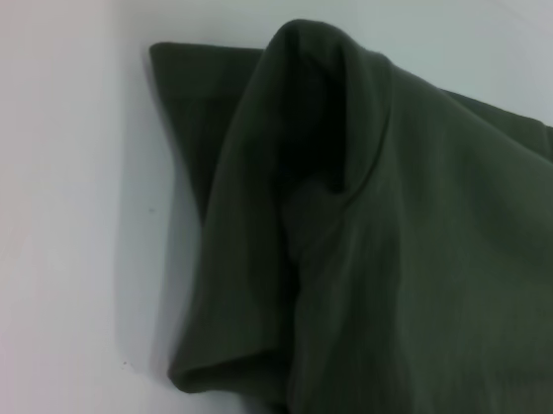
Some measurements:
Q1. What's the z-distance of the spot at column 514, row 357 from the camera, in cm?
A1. 25.3

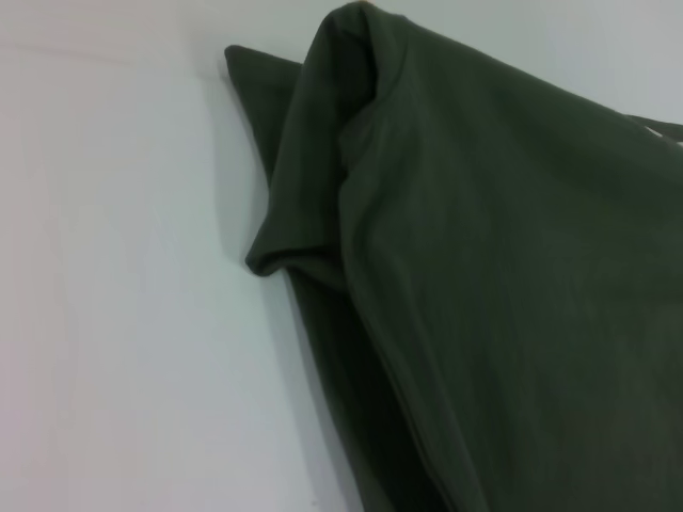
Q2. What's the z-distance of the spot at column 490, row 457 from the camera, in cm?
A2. 22.7

